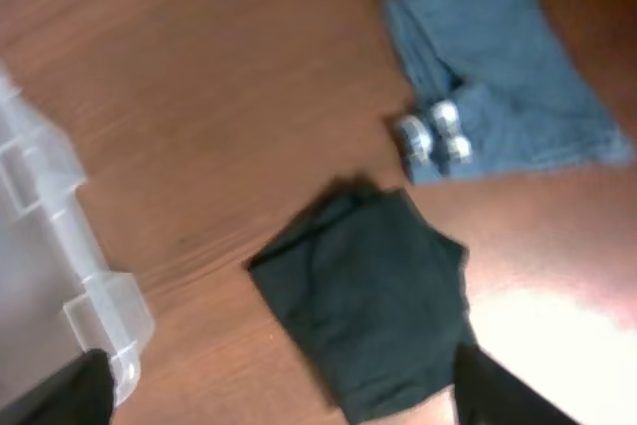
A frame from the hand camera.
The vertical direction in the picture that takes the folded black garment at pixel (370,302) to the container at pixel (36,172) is up.
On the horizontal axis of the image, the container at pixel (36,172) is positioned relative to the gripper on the left.
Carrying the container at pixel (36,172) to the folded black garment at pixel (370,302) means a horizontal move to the right in the frame.
